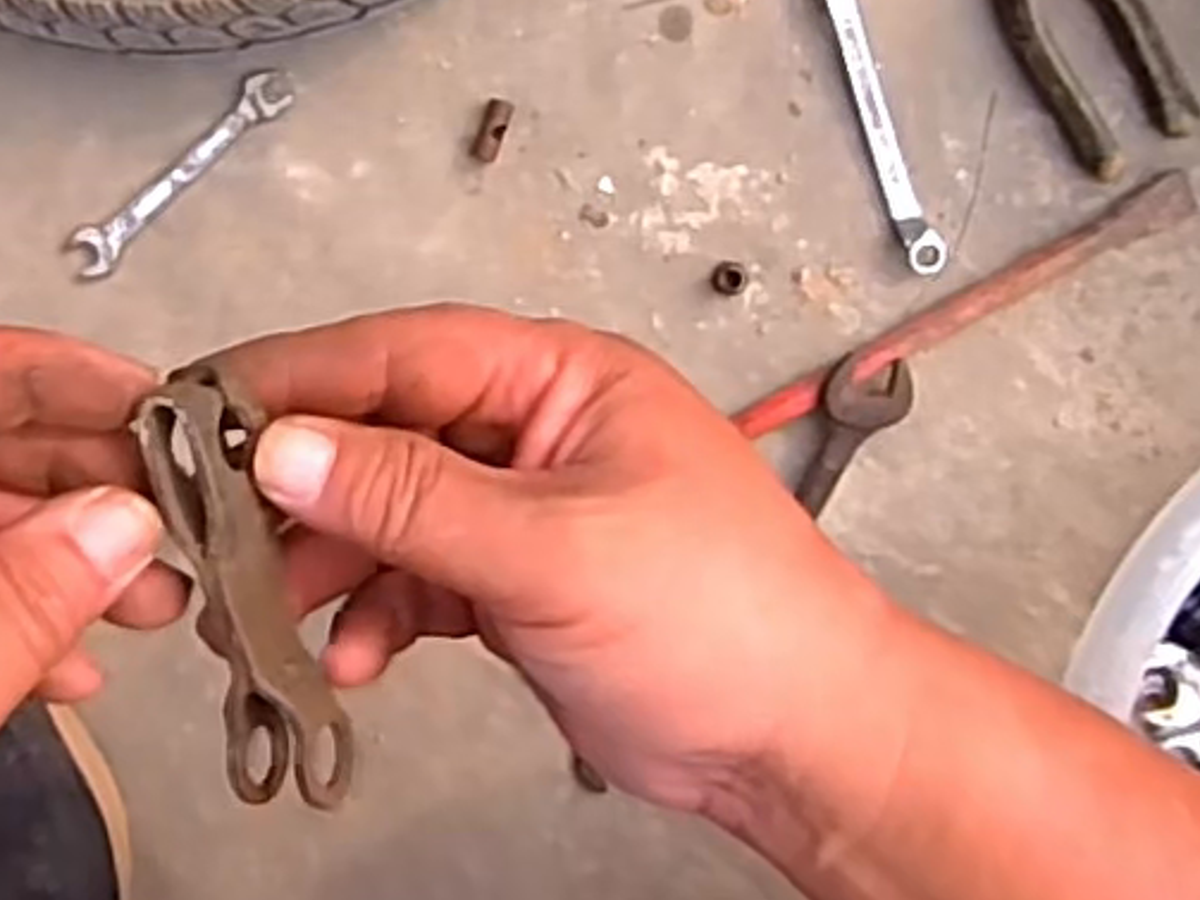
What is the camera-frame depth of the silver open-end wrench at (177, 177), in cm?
58.0
